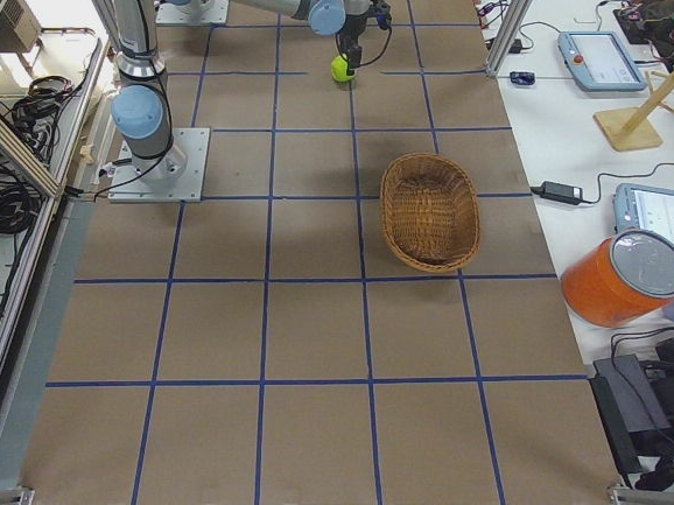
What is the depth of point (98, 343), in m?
0.992
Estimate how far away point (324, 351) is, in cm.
97.8
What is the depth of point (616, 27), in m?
1.641
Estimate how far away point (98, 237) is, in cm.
112.2
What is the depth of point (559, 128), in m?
1.397
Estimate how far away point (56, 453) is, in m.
0.880
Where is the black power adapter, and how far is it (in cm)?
(547, 190), 125.7 cm
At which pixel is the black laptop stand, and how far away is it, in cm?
(641, 413), 89.9 cm
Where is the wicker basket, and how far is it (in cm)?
(430, 208), 114.1 cm
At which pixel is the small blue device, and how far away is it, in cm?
(520, 78), 149.1 cm
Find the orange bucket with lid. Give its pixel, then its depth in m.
(622, 278), 0.920 m
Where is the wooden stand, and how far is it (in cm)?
(630, 128), 136.3 cm
